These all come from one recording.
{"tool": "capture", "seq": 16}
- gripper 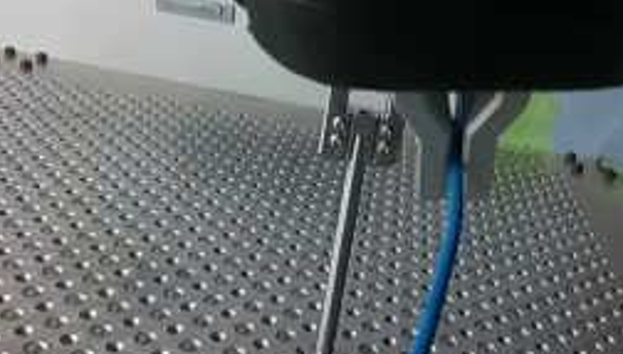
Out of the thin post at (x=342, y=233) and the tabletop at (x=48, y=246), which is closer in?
The thin post, I think.
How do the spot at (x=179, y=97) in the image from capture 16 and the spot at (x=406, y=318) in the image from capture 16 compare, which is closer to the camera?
Should be the spot at (x=406, y=318) in the image from capture 16.
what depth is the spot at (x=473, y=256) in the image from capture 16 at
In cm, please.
It's 47.4 cm away.
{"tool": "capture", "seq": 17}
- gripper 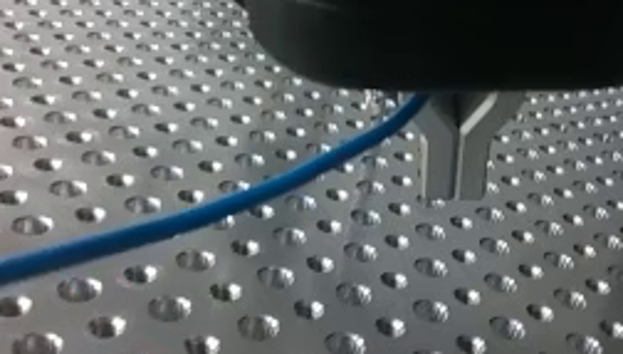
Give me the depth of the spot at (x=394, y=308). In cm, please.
The camera is 18.7 cm from the spot at (x=394, y=308).
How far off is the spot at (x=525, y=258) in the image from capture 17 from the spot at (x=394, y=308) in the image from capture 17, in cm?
Just about 5.5 cm.
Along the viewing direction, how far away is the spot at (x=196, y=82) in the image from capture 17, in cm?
Roughly 29.5 cm.
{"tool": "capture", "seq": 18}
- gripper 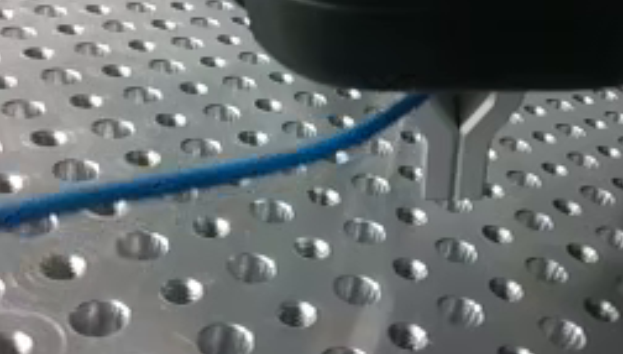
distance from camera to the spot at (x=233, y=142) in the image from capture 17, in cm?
Depth: 25.6 cm.
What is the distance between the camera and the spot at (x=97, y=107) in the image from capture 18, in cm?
About 18.4 cm.
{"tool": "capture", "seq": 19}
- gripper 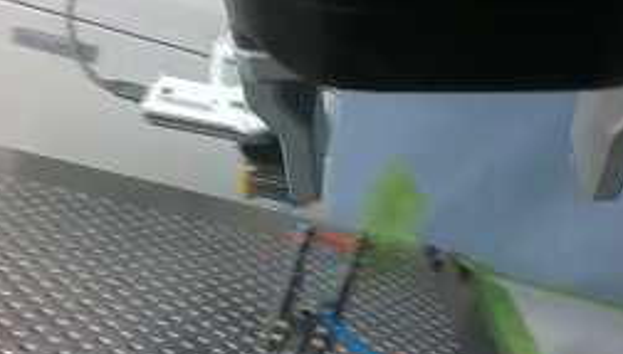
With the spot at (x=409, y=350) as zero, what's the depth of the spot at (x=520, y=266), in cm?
The spot at (x=520, y=266) is farther by 35.0 cm.
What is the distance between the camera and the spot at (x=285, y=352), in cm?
34.9 cm, roughly.
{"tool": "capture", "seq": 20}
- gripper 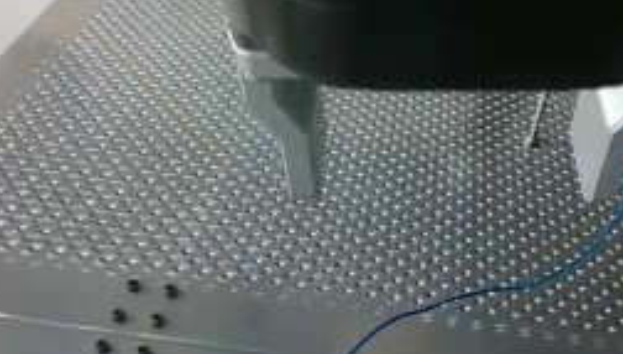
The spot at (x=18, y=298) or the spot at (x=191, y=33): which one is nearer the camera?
The spot at (x=18, y=298) is the nearer one.
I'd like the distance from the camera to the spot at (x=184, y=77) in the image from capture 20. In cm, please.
Approximately 85.3 cm.
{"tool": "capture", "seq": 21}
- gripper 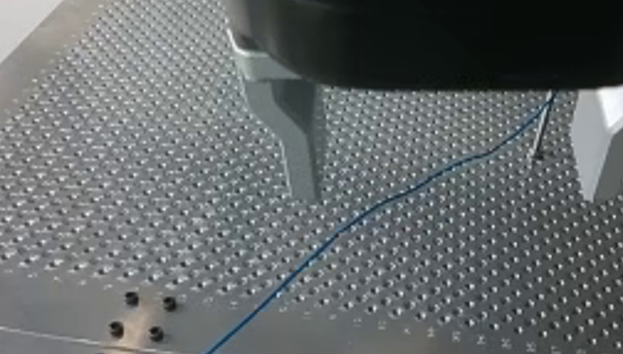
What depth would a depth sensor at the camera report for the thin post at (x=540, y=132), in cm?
Looks like 76.8 cm.
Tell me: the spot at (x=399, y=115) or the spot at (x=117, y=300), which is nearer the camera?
The closer one is the spot at (x=117, y=300).
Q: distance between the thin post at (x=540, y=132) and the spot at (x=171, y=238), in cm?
approx 38.6 cm
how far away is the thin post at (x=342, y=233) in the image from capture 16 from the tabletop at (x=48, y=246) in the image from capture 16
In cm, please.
Just about 18.1 cm.
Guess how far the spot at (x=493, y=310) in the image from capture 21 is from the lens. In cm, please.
I'd say 61.4 cm.
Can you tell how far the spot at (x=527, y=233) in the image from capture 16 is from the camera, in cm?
Its depth is about 51.4 cm.
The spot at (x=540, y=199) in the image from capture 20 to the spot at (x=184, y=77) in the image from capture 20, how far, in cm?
41.0 cm or so.
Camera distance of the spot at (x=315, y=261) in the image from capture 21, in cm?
Somewhere near 65.1 cm.
